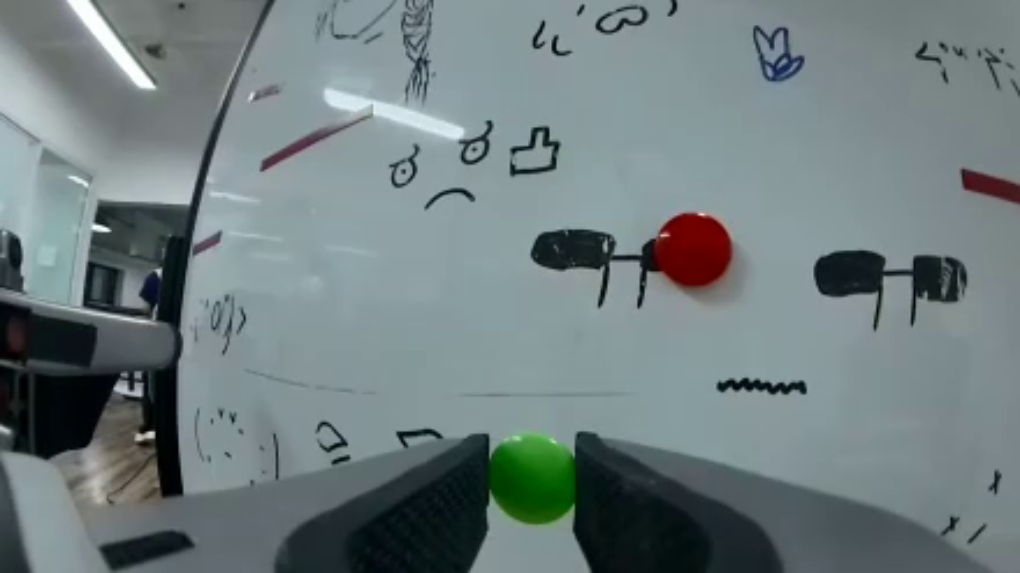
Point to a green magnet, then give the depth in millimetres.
(534, 476), 101 millimeters

